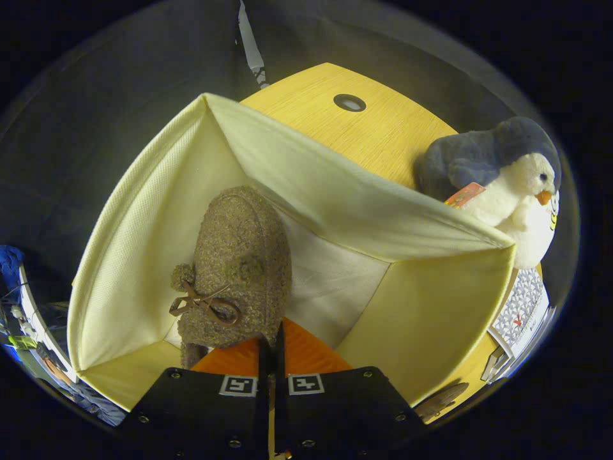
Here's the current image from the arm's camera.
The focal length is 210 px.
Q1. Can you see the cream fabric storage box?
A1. yes

